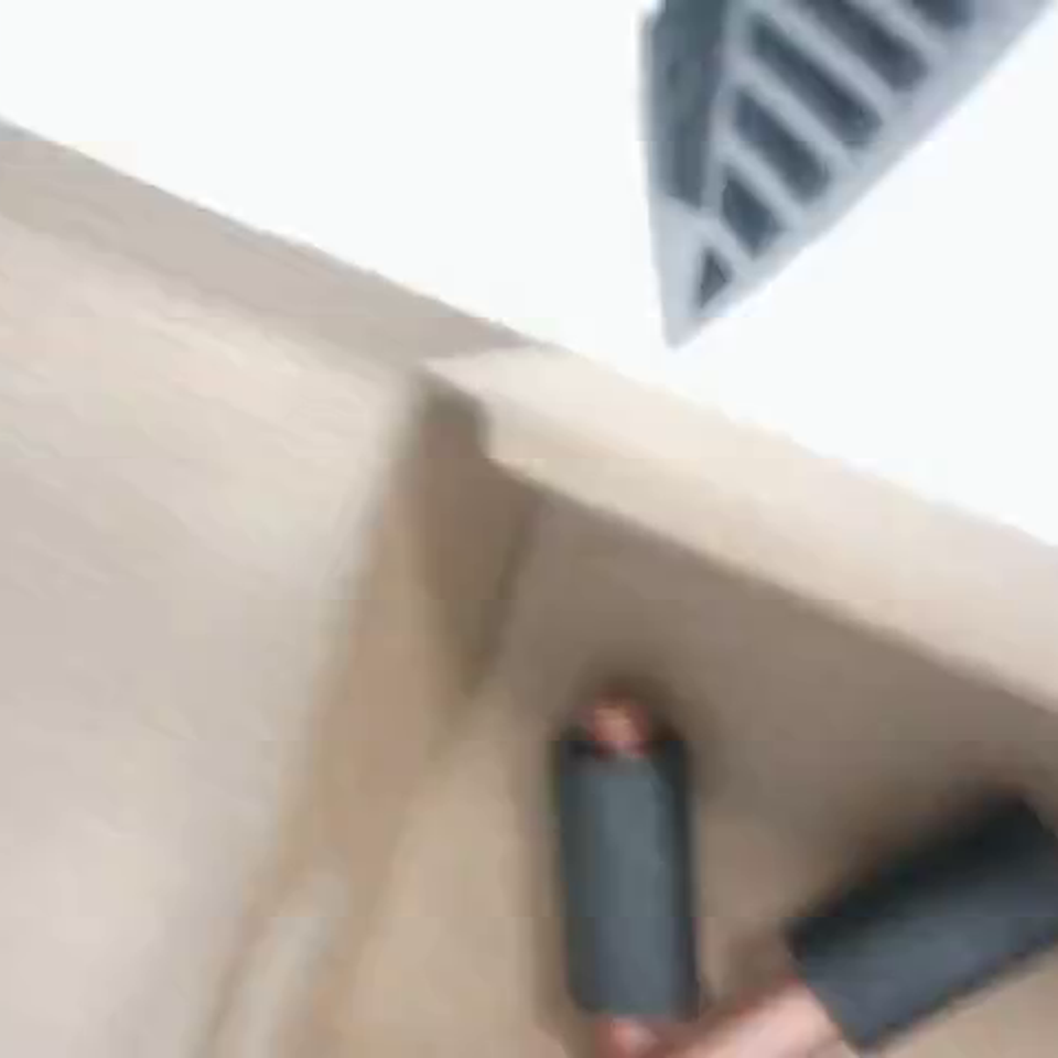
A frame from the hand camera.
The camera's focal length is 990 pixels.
[request] Check the length of the black tubular sleeve at (627, 849). Round it.
[reply] 5 centimetres or so.
[request] please estimate depth for the black tubular sleeve at (627, 849)
Round it.
[reply] 21 centimetres, roughly.
[request] need width of the black tubular sleeve at (627, 849)
Round it.
[reply] Around 3 centimetres, I'd say.
